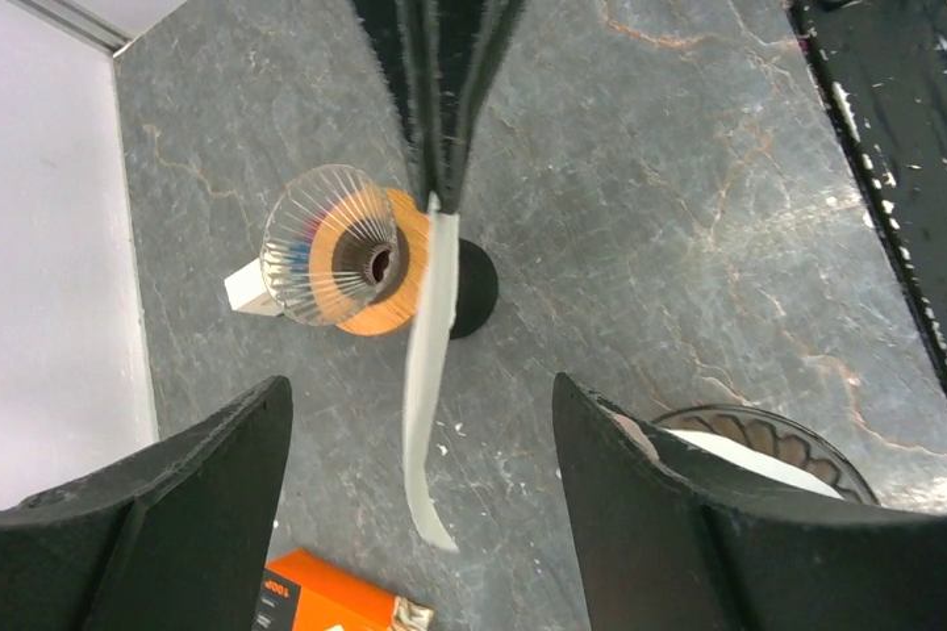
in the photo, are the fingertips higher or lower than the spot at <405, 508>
higher
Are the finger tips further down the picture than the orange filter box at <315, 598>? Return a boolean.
false
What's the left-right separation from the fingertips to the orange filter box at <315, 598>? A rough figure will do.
4 in left
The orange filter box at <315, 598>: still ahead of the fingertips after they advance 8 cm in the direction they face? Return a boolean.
false
